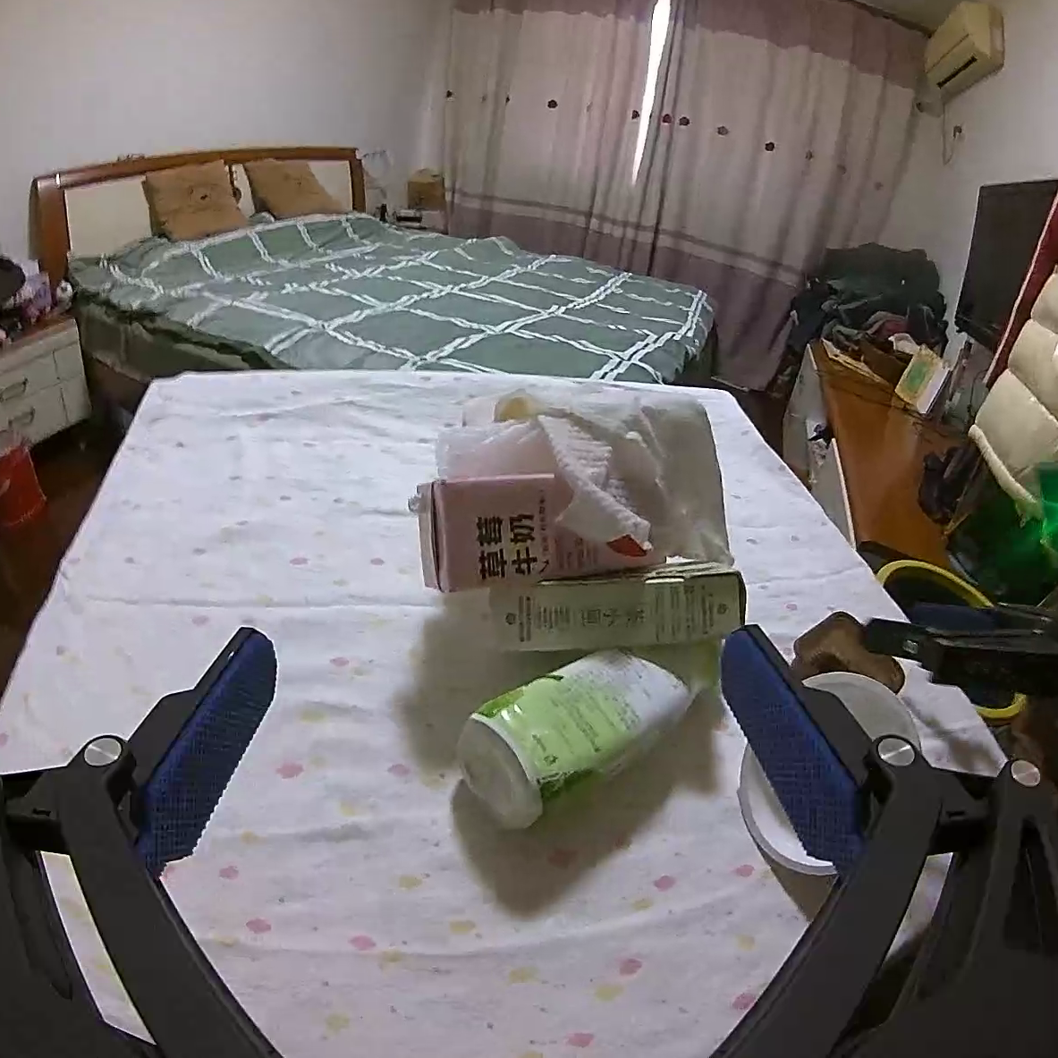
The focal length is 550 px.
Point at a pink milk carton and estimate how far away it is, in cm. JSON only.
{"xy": [497, 540], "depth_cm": 23.4}
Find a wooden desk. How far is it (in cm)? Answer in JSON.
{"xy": [882, 442], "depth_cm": 114.1}
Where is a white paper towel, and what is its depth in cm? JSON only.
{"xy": [613, 455], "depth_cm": 26.5}
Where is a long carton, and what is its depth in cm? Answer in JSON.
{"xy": [618, 612], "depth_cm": 23.5}
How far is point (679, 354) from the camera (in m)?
1.362
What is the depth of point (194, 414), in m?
0.454
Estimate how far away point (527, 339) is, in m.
1.276
